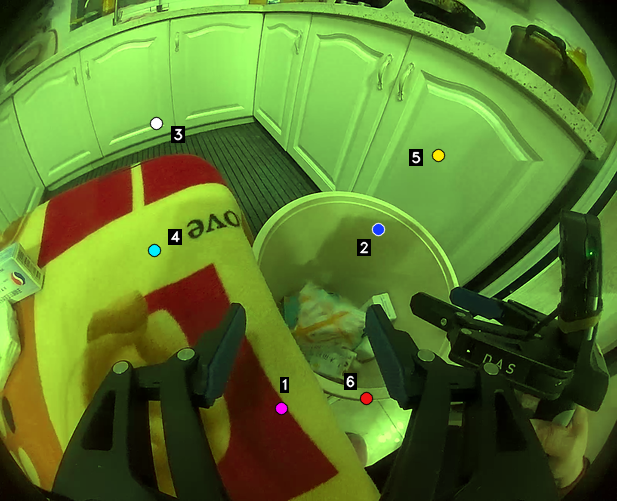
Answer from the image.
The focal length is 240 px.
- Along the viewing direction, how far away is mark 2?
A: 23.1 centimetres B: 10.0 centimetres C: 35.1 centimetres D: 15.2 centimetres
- C
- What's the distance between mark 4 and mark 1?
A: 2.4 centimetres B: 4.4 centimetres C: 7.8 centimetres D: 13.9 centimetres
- D
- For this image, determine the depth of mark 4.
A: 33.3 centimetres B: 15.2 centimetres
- B
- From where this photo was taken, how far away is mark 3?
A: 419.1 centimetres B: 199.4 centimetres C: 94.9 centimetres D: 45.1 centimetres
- C
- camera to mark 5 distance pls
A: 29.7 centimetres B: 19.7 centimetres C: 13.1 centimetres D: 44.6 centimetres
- D
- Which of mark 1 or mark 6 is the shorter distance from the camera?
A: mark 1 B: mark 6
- A
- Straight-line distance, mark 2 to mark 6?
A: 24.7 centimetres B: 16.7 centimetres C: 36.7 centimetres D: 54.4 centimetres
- A
